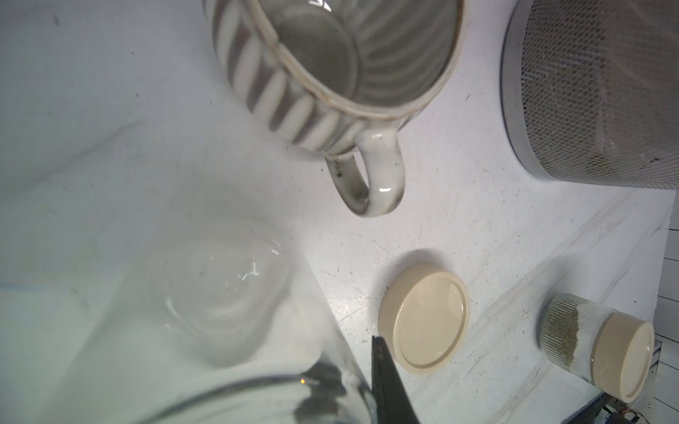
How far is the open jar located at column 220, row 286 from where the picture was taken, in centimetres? 12.3 centimetres
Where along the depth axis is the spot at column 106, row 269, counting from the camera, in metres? 0.110 metres
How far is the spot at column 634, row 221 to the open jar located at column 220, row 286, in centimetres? 58.8 centimetres
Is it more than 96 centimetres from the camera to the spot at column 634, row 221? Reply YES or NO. NO
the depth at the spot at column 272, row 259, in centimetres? 13.6 centimetres
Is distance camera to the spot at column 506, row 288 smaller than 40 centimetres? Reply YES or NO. YES
